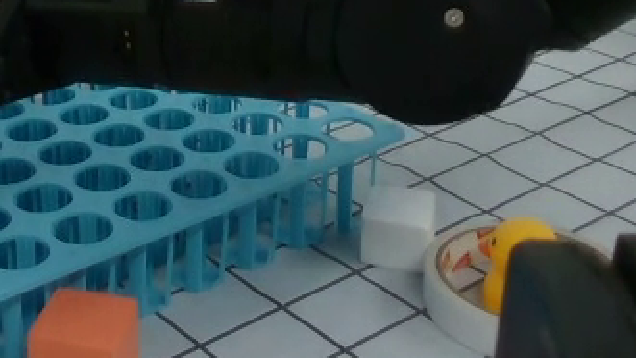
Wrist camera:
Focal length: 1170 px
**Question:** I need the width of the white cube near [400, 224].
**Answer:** 3.6 centimeters

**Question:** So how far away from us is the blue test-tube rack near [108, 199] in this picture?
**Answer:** 53.8 centimeters

